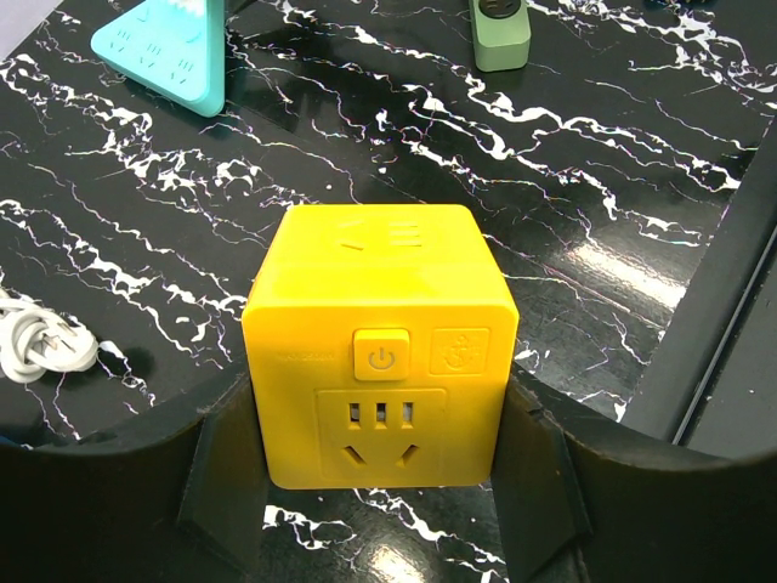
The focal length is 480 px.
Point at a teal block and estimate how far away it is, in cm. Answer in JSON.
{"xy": [165, 45], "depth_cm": 43.8}
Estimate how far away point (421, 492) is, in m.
0.328
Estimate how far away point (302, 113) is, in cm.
44.1
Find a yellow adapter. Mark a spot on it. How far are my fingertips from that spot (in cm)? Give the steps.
Where the fingertips would meet: pixel (384, 357), depth ≈ 14.9 cm
Yellow adapter: pixel (381, 315), depth ≈ 9.8 cm
Ahead = object depth − fingertip depth = 9.8 − 14.9 = -5.1 cm
Right of the fingertips ≈ 0.0 cm
Down from the fingertips ≈ -1.5 cm
Distance = √(ahead² + right² + down²) = √((-5.1)² + 0.0² + (-1.5)²) = 5.3 cm
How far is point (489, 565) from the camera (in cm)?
30.9
